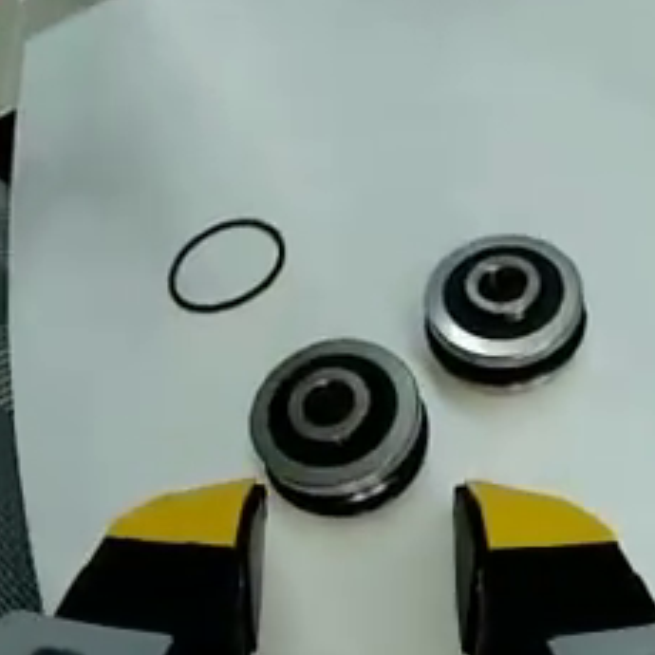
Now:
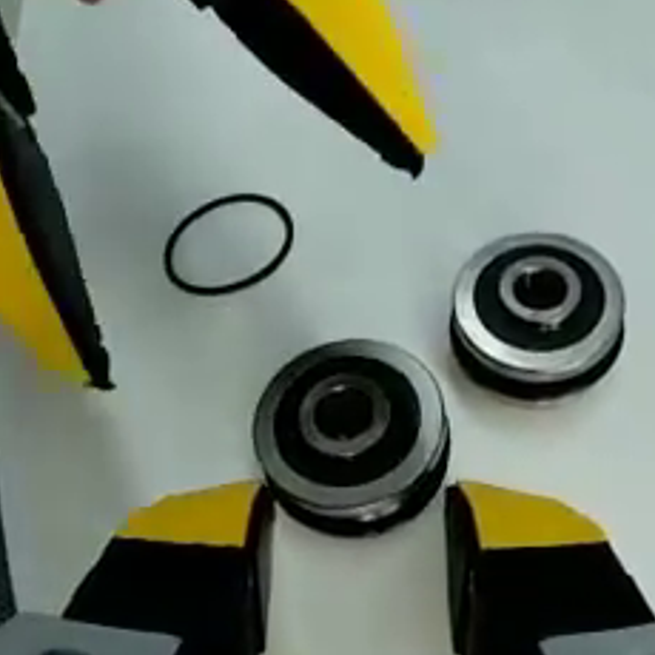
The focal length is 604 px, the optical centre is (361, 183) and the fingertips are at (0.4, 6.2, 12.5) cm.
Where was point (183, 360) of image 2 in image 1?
[187, 370]
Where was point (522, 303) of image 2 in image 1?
[487, 298]
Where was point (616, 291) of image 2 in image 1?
[574, 281]
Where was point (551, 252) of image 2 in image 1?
[512, 251]
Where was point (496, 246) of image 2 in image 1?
[464, 249]
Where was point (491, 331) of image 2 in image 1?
[461, 325]
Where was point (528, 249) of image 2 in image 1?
[491, 250]
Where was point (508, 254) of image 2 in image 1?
[474, 256]
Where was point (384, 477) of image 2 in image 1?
[366, 456]
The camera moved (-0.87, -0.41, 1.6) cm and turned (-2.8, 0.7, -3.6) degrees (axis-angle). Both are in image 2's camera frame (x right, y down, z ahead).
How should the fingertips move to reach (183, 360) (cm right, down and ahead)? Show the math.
In image 1: (187, 370)
Lens distortion: too large to triangulate
Depth by eye ≈ 15.9 cm
Right of the camera ≈ -5.0 cm
Down from the camera ≈ 5.0 cm
Offset = (right, down, depth) − fingertips = (-5.0, 5.0, 15.9) − (0.4, 6.2, 12.5) = (-5.4, -1.2, 3.4) cm
Between the fingers? no
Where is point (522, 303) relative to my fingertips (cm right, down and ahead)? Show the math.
In image 1: (487, 298)
Lens distortion: small
Without the rotation = (487, 298) rotated by (2.8, -0.7, 3.6) degrees = (472, 275)
Parallax in x = 472 − 522 = -50 px
Pixels from centre = 472 − 361 = 111 px
Depth = (focal length × move right − pixels from centre × move ahead) / parallax = (604 × (-0.87) − 111 × 1.6) / (-50) = (-525.48 − 177.6) / (-50) = -703.08 / (-50) = 14.1 cm
Right of the camera ≈ 3.9 cm
Down from the camera ≈ 2.9 cm
Offset = (right, down, depth) − fingertips = (3.9, 2.9, 14.1) − (0.4, 6.2, 12.5) = (3.5, -3.3, 1.6) cm
Between the fingers? no
